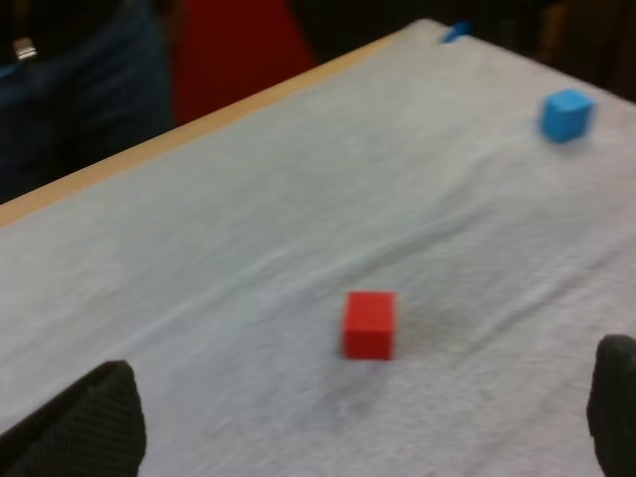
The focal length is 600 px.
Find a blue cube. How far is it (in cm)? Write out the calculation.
Position in the image: (566, 113)
Endpoints: (566, 89), (566, 142)
Span in the image = 142 - 89 = 53 px
Physical span ≈ 5.8 cm
Distance from the camera = focal length · physical span / span in the image = 600 · 5.8 / 53 = 65.7 cm
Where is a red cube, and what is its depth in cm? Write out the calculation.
Position in the image: (368, 324)
Endpoints: (368, 291), (368, 359)
Span in the image = 359 - 291 = 68 px
Physical span ≈ 5.4 cm
Distance from the camera = focal length · physical span / span in the image = 600 · 5.4 / 68 = 47.6 cm
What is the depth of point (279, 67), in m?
1.18
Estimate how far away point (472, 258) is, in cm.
55.8
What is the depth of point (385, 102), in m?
0.77
